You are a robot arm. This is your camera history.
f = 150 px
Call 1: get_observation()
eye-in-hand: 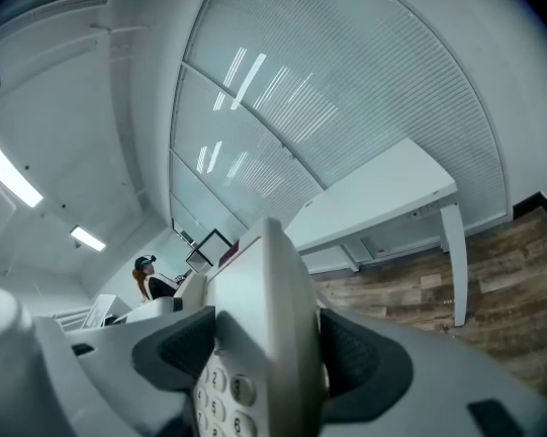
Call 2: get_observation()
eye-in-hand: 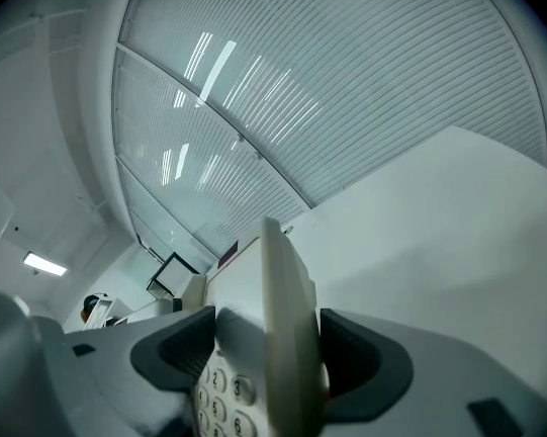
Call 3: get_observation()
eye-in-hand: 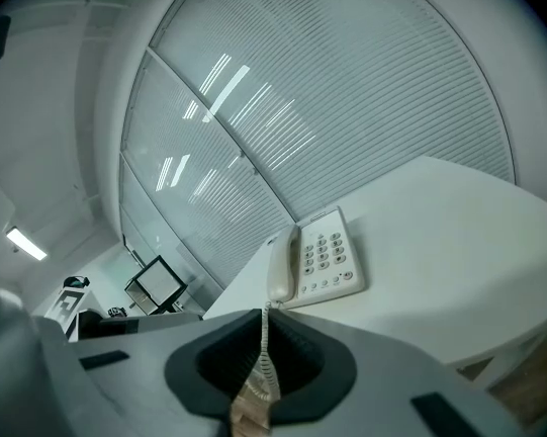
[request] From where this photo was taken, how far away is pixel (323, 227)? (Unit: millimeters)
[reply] 333 millimeters
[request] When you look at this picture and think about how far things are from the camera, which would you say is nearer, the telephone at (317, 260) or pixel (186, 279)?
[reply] the telephone at (317, 260)
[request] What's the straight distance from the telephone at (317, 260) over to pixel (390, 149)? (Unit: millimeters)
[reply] 547 millimeters
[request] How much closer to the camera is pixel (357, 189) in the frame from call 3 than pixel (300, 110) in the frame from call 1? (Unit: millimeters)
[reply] 224 millimeters
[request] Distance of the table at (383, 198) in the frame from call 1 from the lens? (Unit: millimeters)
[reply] 423 millimeters
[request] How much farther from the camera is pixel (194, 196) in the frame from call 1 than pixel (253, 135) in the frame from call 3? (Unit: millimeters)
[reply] 1490 millimeters
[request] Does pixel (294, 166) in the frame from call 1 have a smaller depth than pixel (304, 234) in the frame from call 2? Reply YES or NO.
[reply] NO
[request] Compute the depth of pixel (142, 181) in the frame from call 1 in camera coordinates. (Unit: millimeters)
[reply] 3156 millimeters
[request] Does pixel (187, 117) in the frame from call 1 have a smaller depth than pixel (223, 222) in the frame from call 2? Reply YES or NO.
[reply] NO
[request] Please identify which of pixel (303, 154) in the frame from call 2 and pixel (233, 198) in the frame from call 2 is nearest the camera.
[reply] pixel (303, 154) in the frame from call 2
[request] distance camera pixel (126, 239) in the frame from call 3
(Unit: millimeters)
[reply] 2589 millimeters
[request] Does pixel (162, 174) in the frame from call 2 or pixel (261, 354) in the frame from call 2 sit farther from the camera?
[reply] pixel (162, 174) in the frame from call 2
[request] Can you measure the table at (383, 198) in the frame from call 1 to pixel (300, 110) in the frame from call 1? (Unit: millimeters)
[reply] 746 millimeters
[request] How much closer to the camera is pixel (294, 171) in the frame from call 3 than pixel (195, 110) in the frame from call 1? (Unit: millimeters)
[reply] 491 millimeters
